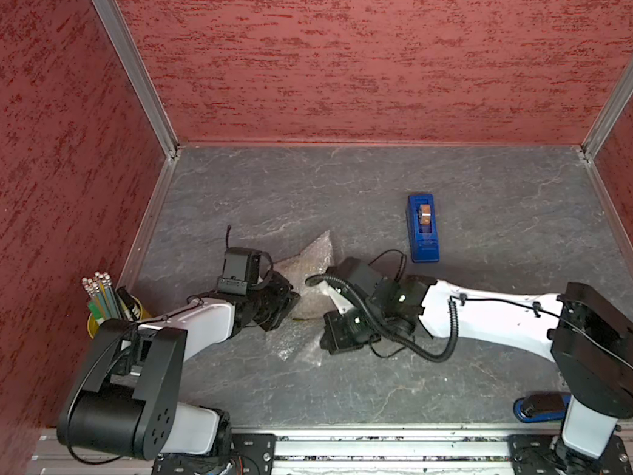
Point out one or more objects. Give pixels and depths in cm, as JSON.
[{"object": "blue black small device", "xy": [538, 406], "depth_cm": 76.7}, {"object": "aluminium mounting rail", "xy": [303, 458], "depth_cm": 76.7}]
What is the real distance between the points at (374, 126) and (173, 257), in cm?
60.8
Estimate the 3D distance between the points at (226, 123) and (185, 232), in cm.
33.3
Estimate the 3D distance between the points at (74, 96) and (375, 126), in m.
0.70
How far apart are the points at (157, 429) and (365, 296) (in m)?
0.30
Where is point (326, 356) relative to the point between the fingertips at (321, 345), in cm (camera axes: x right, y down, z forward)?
0.2, 4.5, 6.5
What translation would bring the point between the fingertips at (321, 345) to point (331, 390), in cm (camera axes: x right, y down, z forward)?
1.5, 9.4, 2.5
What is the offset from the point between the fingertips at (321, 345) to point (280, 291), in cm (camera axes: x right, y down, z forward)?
-8.2, -9.1, 3.2
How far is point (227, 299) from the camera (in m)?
0.69
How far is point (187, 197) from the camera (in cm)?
111.8
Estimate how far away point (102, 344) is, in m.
0.47
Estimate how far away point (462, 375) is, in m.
0.85
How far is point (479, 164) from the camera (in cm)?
120.1
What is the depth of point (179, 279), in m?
0.97
